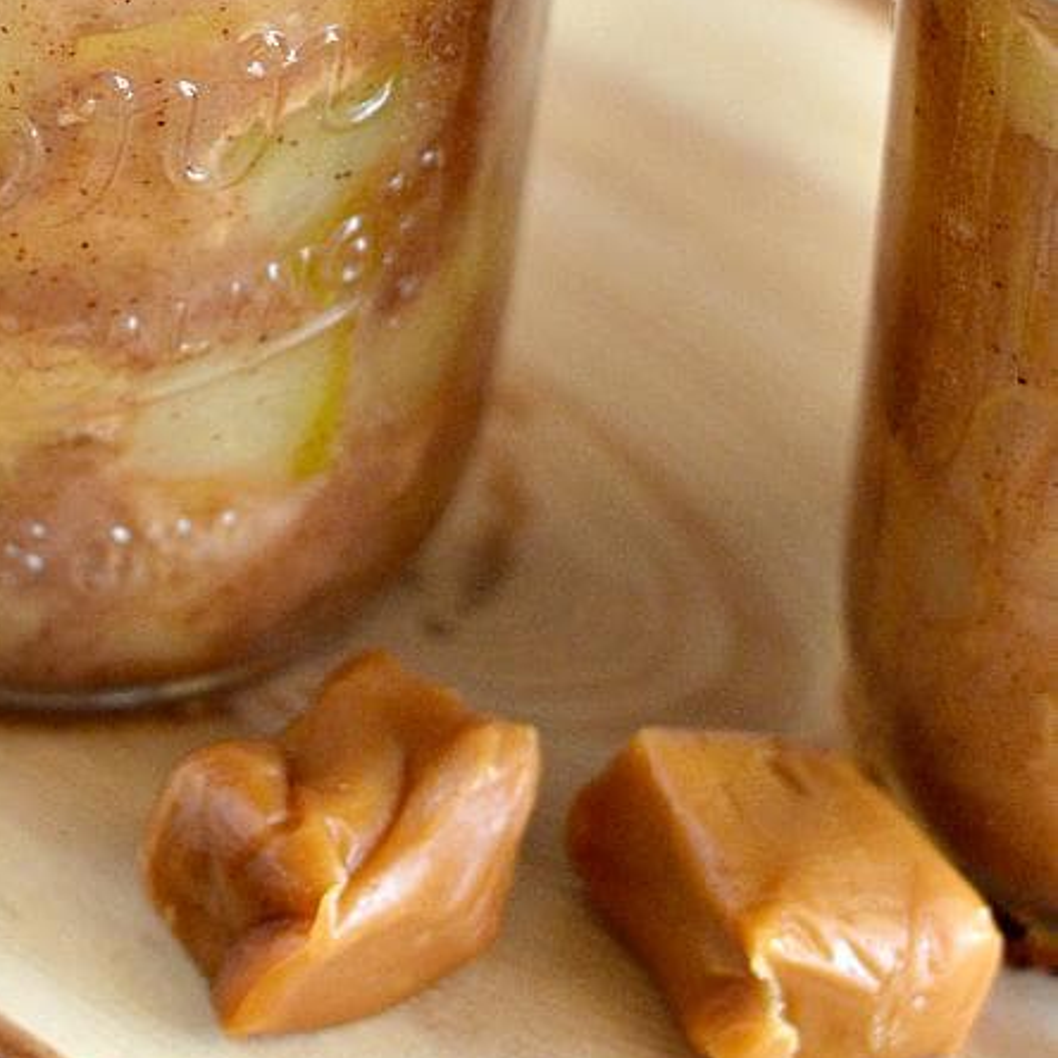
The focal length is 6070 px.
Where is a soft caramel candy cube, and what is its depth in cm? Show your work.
Pixel: (782, 904)
Edges: (592, 778), (968, 1030)
Apparent size = √((968 − 592)² + (1030 − 778)²) = 453 px
Physical size ≈ 3.3 cm
Distance = focal length × physical size / apparent size = 6070 × 3.3 / 453 = 44.2 cm
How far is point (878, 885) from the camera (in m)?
0.44
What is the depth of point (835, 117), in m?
0.53
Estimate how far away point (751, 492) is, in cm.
49.4
